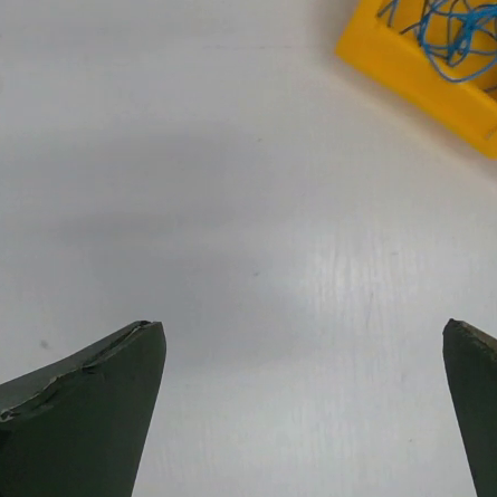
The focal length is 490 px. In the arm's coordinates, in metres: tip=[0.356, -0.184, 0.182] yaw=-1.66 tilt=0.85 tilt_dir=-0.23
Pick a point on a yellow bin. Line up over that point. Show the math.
Yellow bin: at (381, 50)
Going straight down, the gripper lands at: (266, 294)
Offset right in the picture ≈ 0.058 m
Offset up in the picture ≈ 0.136 m
Picture right, in the arm's axes = (cos(yaw), sin(yaw)) = (cos(-1.66), sin(-1.66)) = (-0.089, -0.996)
Picture up, in the arm's axes = (-sin(yaw), cos(yaw)) = (0.996, -0.089)
Move = offset right * picture right + offset up * picture up = 0.058 * (-0.089, -0.996) + 0.136 * (0.996, -0.089) = (0.130, -0.070) m
Target = tip + move = (0.356, -0.184) + (0.130, -0.070) = (0.486, -0.254) m
Distance to move = sqrt(0.130^2 + (-0.070)^2) = 0.148 m
Lined up to begin with (within 0.02 m)? 0.148 >= 0.02, so no
